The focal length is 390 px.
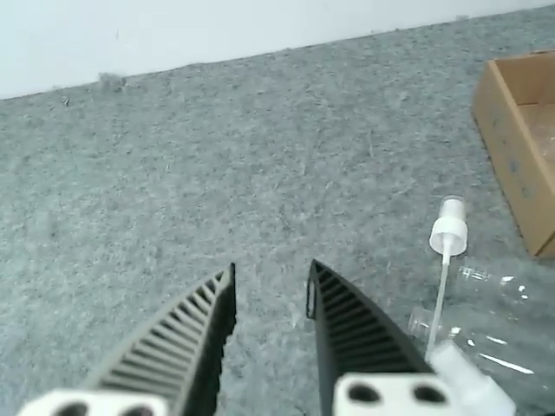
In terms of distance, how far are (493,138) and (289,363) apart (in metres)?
0.21

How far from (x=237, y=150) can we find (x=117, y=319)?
0.509ft

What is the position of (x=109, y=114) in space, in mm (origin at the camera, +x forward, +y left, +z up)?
(369, 156, 90)

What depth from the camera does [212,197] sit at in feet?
1.00

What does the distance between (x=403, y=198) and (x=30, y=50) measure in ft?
1.37

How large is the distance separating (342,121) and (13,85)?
1.247 feet

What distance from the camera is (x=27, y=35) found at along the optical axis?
0.41 m

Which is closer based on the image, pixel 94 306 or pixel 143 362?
pixel 143 362

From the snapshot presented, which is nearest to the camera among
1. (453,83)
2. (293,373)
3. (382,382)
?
(382,382)

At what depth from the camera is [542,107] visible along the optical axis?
0.30m

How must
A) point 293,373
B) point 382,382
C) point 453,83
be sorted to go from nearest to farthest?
point 382,382, point 293,373, point 453,83

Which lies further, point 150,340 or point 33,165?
point 33,165

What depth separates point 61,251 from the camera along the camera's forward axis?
0.30 meters

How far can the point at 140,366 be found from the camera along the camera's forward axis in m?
0.08

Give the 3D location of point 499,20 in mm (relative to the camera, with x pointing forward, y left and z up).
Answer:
(357, -204, 174)

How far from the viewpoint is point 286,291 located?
256 mm

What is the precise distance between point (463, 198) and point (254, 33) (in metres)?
0.28

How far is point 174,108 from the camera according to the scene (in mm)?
360

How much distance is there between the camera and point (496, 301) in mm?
236

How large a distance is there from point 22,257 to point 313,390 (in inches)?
9.44

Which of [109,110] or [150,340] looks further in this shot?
[109,110]

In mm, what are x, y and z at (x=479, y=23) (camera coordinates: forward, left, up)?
(357, -186, 171)

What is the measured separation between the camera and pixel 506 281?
0.24 m
